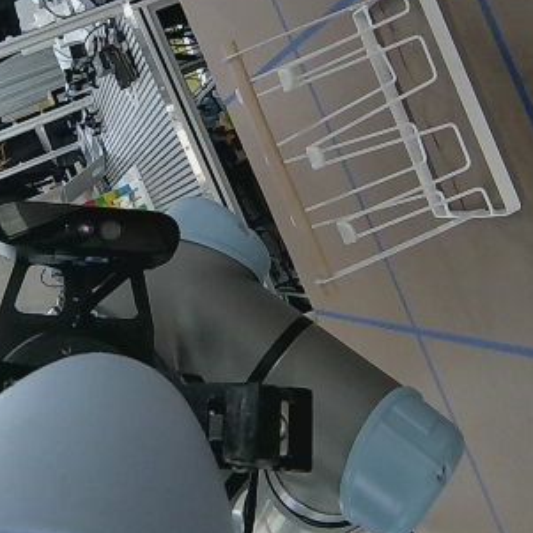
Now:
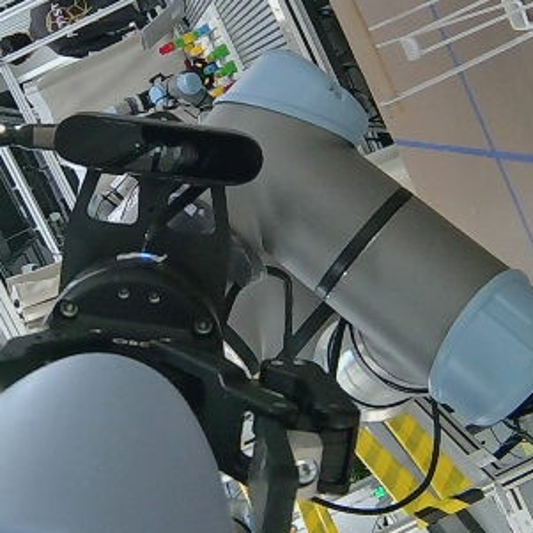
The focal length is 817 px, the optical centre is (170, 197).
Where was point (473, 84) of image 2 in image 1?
[398, 267]
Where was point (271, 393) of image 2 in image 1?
moved
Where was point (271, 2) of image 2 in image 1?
[193, 165]
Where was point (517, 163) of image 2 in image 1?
[438, 342]
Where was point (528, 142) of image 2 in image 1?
[448, 322]
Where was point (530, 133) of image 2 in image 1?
[450, 314]
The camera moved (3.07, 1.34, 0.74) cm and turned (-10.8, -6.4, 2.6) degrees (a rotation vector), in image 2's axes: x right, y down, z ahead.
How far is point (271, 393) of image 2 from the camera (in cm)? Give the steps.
Same point in image 1: it moved, so can't triangulate
Depth by eye ~ 25.9 cm
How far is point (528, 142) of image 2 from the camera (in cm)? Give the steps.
Same point in image 1: (448, 322)
Lens distortion: small
Corrected for the turn = (448, 322) rotated by (10.8, 6.4, -2.6) degrees = (553, 154)
Parallax in x = 553 - 528 = 25 px
Pixels from centre = 553 - 170 = 383 px
Depth = (focal length * move right - pixels from centre * move ahead) / parallax = (817 * 3.07 - 383 * 0.74) / 25 = (2508.19 - 283.42) / 25 = 2224.77 / 25 = 89.0 cm
